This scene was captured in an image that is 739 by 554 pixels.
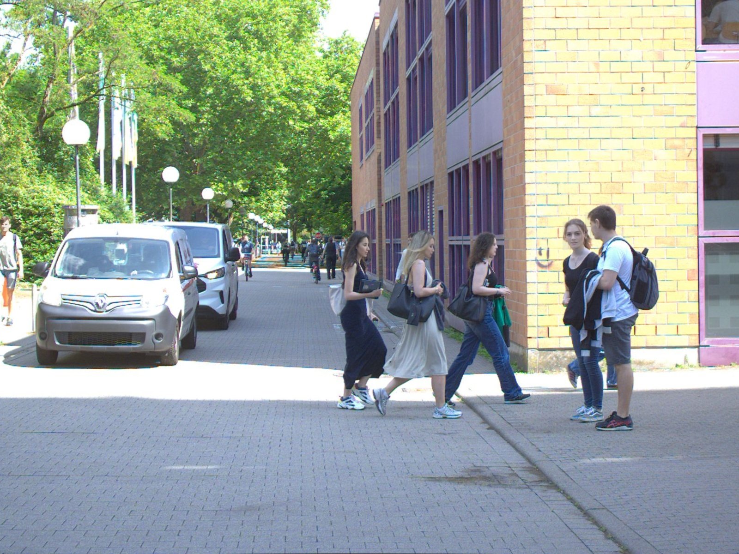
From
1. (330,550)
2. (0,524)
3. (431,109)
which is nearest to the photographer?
(330,550)

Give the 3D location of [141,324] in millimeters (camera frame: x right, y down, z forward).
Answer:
(-2755, 575, 19086)

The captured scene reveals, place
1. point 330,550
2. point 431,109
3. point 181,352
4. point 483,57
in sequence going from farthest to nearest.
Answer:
point 431,109 > point 483,57 > point 181,352 > point 330,550

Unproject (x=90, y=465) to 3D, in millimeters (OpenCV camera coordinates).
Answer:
(-1927, 1290, 10902)

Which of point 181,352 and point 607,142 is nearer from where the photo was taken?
point 607,142

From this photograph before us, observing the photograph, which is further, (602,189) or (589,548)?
(602,189)

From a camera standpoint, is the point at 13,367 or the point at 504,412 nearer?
the point at 504,412

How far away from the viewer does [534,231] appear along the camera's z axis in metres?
18.6

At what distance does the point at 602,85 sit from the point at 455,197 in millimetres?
11242

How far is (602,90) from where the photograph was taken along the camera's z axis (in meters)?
18.2

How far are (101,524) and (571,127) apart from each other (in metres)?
10.8

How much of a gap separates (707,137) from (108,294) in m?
7.36

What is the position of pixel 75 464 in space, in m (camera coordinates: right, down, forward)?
(-2.05, 1.30, 11.00)

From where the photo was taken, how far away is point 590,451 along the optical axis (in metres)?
11.6

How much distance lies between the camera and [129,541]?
8.12 m

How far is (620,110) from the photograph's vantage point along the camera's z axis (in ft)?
59.6

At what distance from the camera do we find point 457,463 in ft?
37.1

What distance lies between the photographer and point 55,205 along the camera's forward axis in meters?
49.9

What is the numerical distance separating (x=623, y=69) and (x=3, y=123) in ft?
116

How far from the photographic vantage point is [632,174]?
717 inches

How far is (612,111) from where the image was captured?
18190 millimetres

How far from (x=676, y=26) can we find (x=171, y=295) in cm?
683

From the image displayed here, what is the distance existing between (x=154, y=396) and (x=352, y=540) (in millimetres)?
7778
